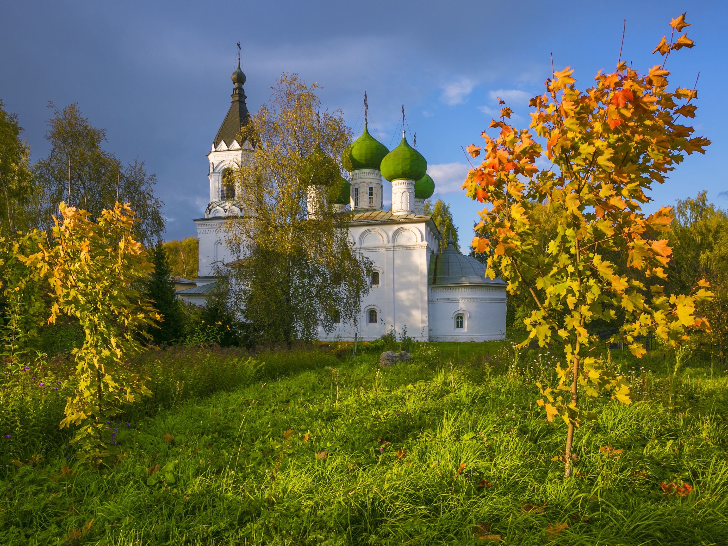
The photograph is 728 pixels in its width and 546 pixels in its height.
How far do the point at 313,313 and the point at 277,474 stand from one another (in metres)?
9.26

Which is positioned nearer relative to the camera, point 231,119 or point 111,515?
point 111,515

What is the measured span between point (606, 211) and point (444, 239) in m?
23.5

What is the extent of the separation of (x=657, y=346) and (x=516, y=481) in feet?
29.3

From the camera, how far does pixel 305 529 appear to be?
294 centimetres

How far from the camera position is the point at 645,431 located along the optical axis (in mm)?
4446

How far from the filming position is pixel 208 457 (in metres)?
4.05

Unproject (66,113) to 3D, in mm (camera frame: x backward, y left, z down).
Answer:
(-16920, 10916, -5868)

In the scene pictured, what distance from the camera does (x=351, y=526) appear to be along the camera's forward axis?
2.99 meters

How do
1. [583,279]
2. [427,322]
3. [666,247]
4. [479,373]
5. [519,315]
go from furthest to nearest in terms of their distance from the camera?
[427,322], [519,315], [479,373], [583,279], [666,247]

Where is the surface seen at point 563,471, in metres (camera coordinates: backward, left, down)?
(-3.65, -1.57, 1.57)

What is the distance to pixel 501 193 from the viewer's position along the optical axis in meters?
3.54

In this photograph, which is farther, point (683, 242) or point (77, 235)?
point (683, 242)

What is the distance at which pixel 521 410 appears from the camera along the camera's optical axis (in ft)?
16.6

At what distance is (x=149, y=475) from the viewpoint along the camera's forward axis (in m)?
3.77

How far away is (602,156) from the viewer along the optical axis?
2915mm

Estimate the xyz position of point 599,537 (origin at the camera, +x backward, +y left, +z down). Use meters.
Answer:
(-2.71, -1.38, 1.55)

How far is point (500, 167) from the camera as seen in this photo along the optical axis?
3.32 metres

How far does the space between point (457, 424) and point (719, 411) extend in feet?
10.9

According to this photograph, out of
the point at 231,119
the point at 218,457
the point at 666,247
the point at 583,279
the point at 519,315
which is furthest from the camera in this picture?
the point at 231,119

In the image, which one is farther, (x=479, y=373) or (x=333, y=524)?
(x=479, y=373)

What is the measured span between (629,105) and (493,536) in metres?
2.83

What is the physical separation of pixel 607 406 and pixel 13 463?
5732 mm
